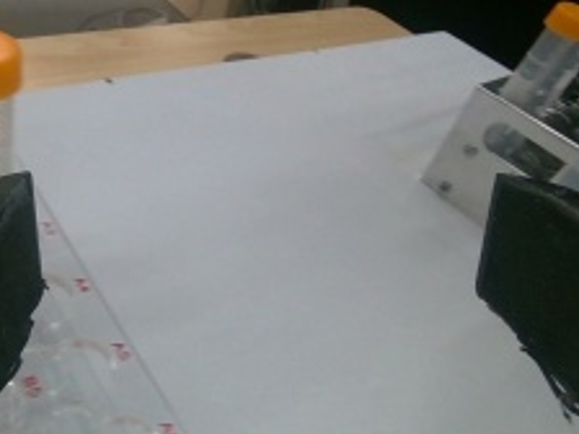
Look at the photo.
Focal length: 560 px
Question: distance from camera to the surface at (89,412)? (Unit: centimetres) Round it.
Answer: Approximately 13 cm.

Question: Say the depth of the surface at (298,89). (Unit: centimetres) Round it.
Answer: 43 cm.

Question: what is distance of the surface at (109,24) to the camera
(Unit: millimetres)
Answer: Maybe 1813 mm.

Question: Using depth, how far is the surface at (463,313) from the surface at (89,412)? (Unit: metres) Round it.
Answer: Approximately 0.22 m.

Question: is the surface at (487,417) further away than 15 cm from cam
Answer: yep

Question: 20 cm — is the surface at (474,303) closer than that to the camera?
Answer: nope

